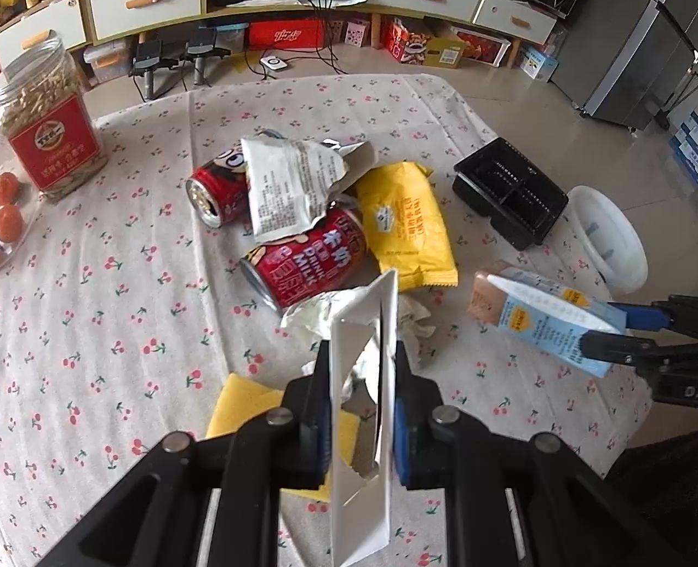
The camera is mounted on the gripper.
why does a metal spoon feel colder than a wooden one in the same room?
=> metal conducts heat away from your hand faster than wood does, so it feels colder.
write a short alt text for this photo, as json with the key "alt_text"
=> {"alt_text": "robot grippers reaching over a table scattered with snack packaging and drink cans"}
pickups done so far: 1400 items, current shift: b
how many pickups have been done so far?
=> 1400 items have been picked up so far.
What's the distance from my viewpoint to point x=565, y=269, in metres?
=> 0.322
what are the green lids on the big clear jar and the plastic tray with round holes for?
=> there's no green lid on the jar, and the plastic tray has rectangular compartments rather than round holes.
I'm wondering how far the cloth seen at x=493, y=397 is from the yellow snack bag seen at x=411, y=224. Give it in metres.
=> 0.157
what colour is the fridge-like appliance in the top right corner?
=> it's a dark grey.
